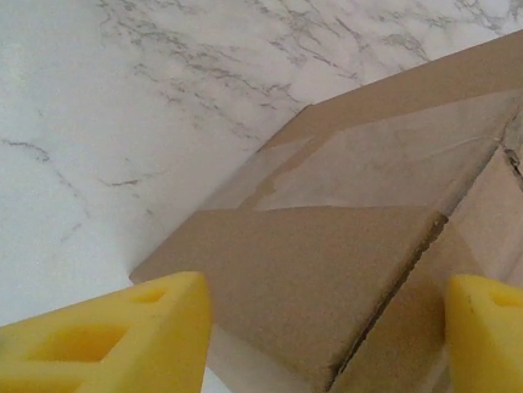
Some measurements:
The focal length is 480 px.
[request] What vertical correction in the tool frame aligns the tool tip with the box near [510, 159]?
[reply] It's 2.1 cm up.
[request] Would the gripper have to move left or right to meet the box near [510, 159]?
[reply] Right!
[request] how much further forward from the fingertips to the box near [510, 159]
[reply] Around 2.0 cm forward.
